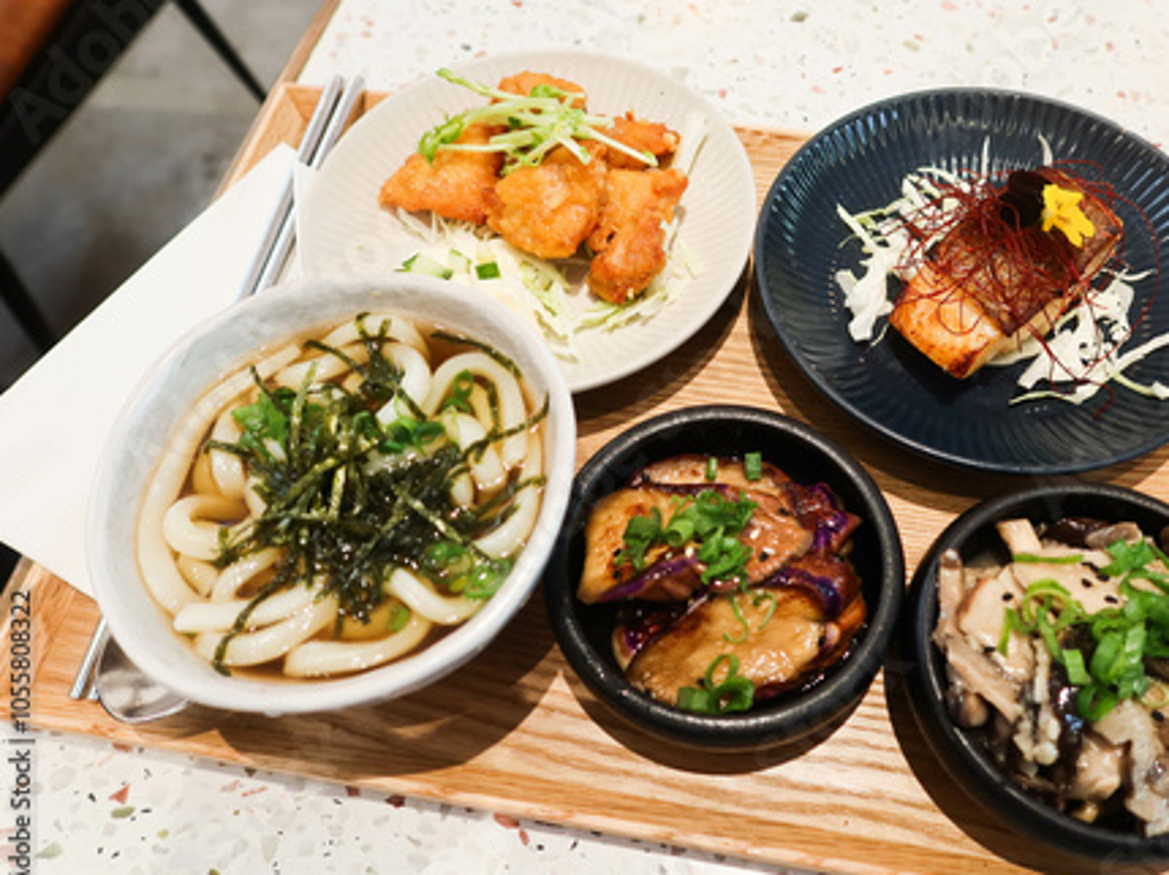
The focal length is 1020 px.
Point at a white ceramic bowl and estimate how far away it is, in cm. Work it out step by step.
Position in the image: (218, 362)
Edges: (110, 618), (528, 330)
Size in pixels = sqrt((528 - 110)^2 + (618 - 330)^2) = 508 px
Real size ≈ 13.1 cm
Depth = focal length * real size / size in pixels = 1020 * 13.1 / 508 = 26.3 cm
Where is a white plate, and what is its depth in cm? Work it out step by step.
Position in the image: (607, 93)
Edges: (324, 169), (748, 224)
Size in pixels = sqrt((748 - 324)^2 + (224 - 169)^2) = 428 px
Real size ≈ 15.7 cm
Depth = focal length * real size / size in pixels = 1020 * 15.7 / 428 = 37.4 cm
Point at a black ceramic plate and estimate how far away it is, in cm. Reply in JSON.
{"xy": [985, 395], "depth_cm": 34.9}
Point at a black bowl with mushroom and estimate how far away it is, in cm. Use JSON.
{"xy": [1102, 677], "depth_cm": 25.4}
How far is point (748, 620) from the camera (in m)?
0.275
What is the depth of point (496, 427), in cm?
28.0
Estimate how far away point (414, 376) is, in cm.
28.1
